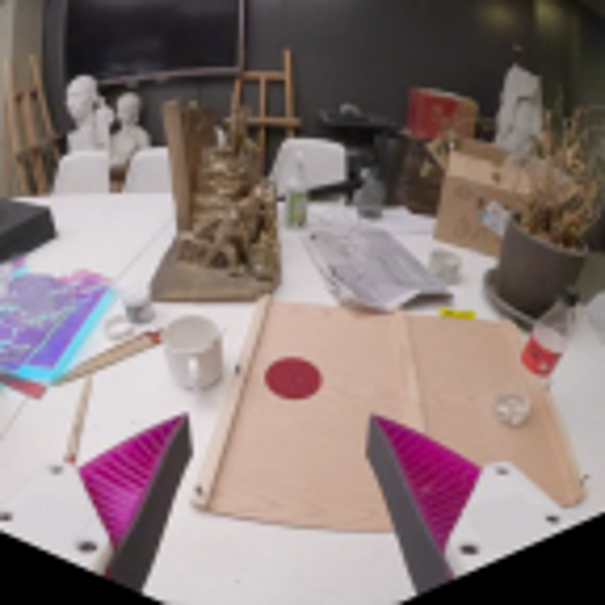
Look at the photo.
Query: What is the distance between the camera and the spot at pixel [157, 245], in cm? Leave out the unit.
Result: 93.0
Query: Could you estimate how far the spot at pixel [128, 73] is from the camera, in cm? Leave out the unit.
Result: 205.7
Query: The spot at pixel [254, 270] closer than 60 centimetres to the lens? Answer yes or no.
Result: no
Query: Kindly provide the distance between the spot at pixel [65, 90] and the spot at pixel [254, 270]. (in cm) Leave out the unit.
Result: 274.6
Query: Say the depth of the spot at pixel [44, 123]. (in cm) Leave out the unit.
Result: 217.9
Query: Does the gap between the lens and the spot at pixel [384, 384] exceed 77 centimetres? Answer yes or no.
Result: no
